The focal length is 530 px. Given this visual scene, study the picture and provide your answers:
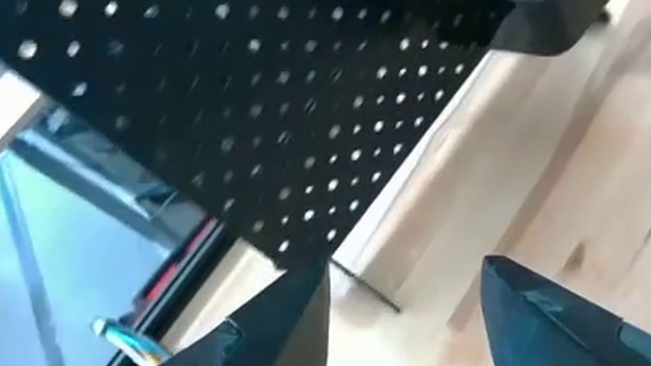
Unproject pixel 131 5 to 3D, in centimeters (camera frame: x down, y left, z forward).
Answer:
(-8.3, 9.0, 25.1)

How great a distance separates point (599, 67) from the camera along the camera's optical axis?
1.136 feet

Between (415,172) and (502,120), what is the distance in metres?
0.074

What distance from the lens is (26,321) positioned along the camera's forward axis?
8.360 ft

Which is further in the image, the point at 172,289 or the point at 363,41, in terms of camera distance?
the point at 172,289

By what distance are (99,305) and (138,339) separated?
6.640 ft

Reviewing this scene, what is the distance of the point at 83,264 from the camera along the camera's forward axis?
2543 mm

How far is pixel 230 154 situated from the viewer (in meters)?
0.300

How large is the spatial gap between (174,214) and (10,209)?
1.831m

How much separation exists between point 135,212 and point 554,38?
209.5 cm

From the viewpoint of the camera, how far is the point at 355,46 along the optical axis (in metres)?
0.325

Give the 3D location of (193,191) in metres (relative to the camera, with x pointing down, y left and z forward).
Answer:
(0.005, 0.073, 0.296)

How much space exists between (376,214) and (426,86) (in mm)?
101

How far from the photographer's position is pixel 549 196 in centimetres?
31.3

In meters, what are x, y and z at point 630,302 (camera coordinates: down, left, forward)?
(0.060, -0.153, 0.252)

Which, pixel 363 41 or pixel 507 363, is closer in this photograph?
pixel 507 363

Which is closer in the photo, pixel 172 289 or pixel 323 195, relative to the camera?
pixel 323 195

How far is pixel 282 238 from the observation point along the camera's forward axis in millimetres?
337

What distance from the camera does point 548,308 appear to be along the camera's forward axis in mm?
78

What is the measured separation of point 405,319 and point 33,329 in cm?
261.0

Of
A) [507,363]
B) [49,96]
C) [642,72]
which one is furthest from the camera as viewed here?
[642,72]

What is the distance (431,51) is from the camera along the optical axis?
1.177 feet

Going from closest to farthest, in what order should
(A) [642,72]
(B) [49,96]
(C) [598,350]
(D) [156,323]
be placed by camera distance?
(C) [598,350] < (B) [49,96] < (A) [642,72] < (D) [156,323]
